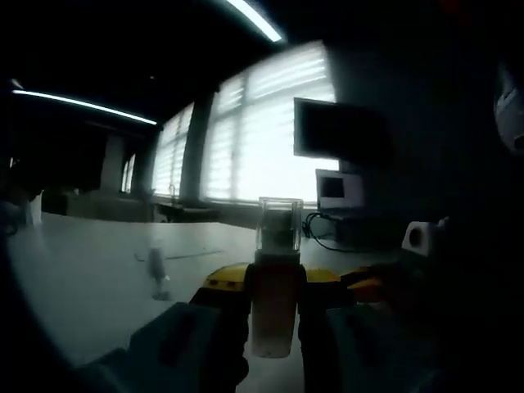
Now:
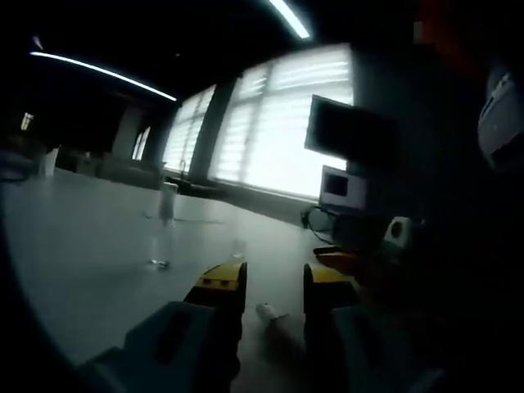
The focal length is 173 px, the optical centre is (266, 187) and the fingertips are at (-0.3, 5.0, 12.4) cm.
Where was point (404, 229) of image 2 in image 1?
[425, 236]
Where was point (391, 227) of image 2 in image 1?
[409, 234]
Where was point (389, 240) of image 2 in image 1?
[408, 249]
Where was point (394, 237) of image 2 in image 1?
[414, 245]
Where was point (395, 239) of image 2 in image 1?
[415, 248]
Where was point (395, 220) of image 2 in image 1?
[412, 226]
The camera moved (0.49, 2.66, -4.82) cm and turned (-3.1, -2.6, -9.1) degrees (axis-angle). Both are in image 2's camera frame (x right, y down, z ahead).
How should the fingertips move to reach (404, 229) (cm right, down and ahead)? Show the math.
Match in image 1: (425, 236)
Lens distortion: too large to triangulate
Estimated depth ≈ 19.9 cm
Right of the camera ≈ 21.4 cm
Down from the camera ≈ 6.5 cm
Offset = (right, down, depth) - fingertips = (21.4, 6.5, 19.9) - (-0.3, 5.0, 12.4) = (21.7, 1.5, 7.5) cm
Between the fingers? no
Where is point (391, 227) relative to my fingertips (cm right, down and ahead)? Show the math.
Match in image 1: (409, 234)
Lens distortion: too large to triangulate
Estimated depth ≈ 23.3 cm
Right of the camera ≈ 21.3 cm
Down from the camera ≈ 6.7 cm
Offset = (right, down, depth) - fingertips = (21.3, 6.7, 23.3) - (-0.3, 5.0, 12.4) = (21.6, 1.7, 10.9) cm
Between the fingers? no
